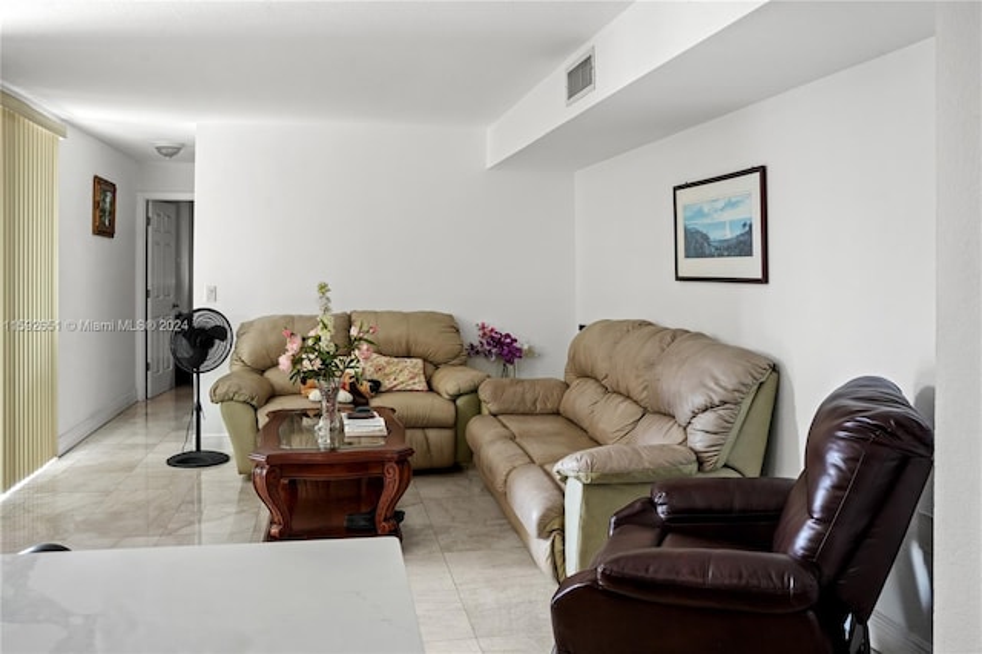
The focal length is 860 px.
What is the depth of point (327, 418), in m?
4.109
